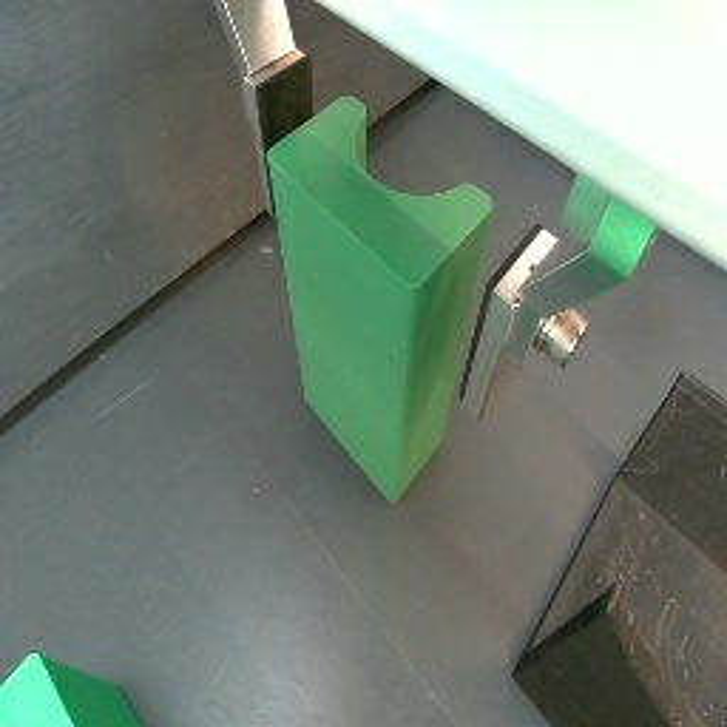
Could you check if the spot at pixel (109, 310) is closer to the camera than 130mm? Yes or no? No.
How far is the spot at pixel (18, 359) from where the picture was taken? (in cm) 20.2cm.
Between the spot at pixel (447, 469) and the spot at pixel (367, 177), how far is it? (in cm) 10.8cm.
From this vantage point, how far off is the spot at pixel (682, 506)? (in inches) 6.8in.
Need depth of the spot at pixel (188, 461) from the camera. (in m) 0.198m.
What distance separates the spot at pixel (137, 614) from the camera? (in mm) 170mm.
